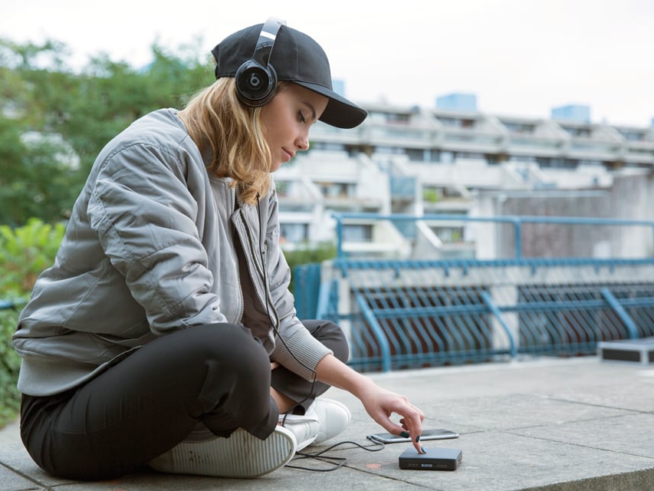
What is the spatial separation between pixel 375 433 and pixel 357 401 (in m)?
1.05

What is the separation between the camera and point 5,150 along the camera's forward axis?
1865cm

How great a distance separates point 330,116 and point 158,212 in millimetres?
745

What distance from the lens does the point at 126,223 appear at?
5.78ft

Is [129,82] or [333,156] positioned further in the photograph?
[333,156]

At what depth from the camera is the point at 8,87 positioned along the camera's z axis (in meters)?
24.4

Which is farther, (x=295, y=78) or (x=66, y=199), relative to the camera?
(x=66, y=199)

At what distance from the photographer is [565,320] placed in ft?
29.3

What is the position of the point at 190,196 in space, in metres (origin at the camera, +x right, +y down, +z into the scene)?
(-0.34, -0.12, 1.88)

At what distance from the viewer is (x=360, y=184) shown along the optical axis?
1737 inches

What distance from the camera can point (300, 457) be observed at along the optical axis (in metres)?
2.39

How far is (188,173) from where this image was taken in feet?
6.33

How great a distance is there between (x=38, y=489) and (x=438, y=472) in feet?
3.54

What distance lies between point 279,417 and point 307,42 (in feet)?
3.53

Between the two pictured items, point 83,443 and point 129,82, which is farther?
point 129,82

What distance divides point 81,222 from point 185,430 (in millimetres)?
586

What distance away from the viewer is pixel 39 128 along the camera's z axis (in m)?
21.0

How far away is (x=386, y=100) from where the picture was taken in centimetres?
5789

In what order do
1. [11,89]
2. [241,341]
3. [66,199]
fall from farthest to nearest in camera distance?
[11,89] → [66,199] → [241,341]

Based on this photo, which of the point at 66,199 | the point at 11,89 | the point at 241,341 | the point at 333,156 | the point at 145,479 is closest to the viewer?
the point at 241,341

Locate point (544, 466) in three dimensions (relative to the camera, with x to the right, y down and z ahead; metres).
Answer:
(0.63, 0.64, 2.16)

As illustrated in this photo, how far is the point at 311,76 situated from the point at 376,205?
4110 cm

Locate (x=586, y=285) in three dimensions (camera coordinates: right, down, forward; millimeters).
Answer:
(3144, 477, 9059)
